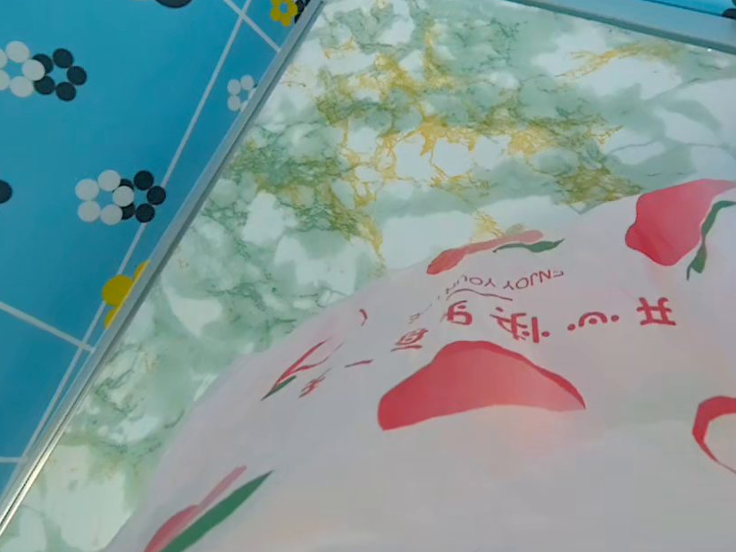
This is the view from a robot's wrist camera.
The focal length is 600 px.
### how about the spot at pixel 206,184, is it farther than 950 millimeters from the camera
no

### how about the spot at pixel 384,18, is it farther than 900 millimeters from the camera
no

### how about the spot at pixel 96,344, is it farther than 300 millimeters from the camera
yes

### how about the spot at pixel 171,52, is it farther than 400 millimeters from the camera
yes

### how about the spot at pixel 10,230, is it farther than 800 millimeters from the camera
no

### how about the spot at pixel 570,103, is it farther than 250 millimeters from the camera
yes

